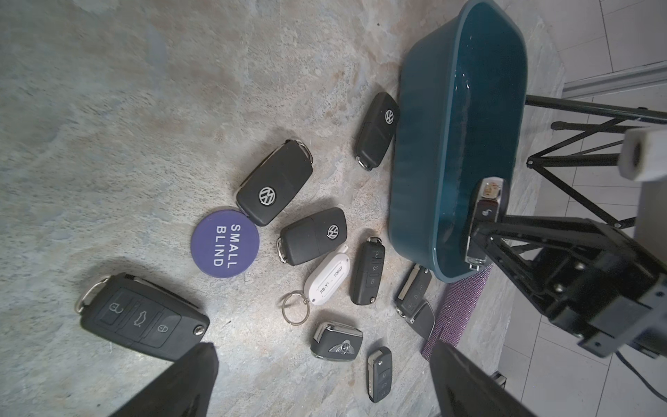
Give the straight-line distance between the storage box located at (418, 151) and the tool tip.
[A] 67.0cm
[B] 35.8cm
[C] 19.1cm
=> [C]
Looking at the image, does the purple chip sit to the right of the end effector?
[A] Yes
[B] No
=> [B]
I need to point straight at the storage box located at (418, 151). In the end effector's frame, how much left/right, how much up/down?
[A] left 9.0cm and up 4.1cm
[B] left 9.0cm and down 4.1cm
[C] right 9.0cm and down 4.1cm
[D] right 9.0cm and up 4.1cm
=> [D]
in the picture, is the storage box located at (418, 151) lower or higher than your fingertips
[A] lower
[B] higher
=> [B]
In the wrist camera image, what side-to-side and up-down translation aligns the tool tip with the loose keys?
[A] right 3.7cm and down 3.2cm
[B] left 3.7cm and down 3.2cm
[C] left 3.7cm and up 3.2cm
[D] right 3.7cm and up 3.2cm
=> [C]
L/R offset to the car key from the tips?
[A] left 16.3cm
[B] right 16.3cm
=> [B]
